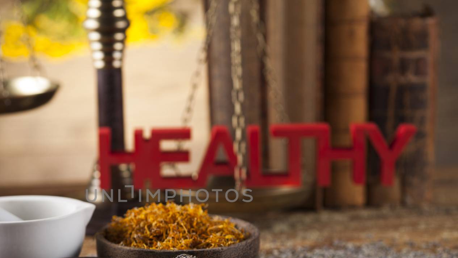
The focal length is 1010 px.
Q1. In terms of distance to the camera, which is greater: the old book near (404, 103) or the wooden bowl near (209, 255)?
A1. the old book

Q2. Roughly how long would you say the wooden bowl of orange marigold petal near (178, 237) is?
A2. 12.6 cm

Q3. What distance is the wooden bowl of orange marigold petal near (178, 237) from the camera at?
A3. 76.8 cm

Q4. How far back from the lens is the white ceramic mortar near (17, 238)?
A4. 74.9 cm

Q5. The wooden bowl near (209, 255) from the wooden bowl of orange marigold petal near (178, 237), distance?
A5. 3.4 cm

